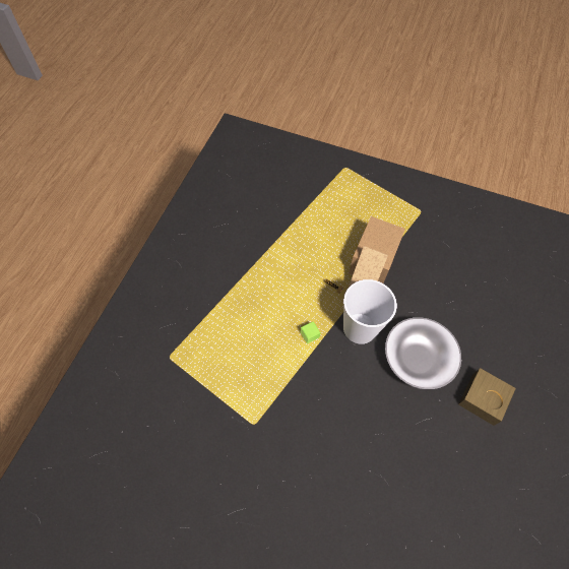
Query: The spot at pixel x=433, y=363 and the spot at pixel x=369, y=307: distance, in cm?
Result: Approximately 15.3 cm.
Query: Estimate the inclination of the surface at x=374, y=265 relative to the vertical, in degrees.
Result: Approximately 31 degrees.
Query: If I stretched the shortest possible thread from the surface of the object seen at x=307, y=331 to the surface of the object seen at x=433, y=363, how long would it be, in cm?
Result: Approximately 11.7 cm.
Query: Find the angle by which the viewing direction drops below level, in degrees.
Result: Approximately 62 degrees.
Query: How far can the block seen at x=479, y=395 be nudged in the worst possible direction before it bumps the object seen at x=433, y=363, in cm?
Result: Approximately 3.0 cm.
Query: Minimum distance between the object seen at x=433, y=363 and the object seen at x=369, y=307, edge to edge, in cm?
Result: Approximately 1.5 cm.
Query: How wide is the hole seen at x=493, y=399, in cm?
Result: Approximately 3.3 cm.
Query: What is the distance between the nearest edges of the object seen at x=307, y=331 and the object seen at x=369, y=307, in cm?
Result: Approximately 4.5 cm.
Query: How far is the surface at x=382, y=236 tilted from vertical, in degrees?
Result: Approximately 90 degrees.
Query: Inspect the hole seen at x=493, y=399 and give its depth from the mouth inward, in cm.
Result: Approximately 0.6 cm.
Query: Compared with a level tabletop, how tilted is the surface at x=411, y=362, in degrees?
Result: Approximately 0 degrees.
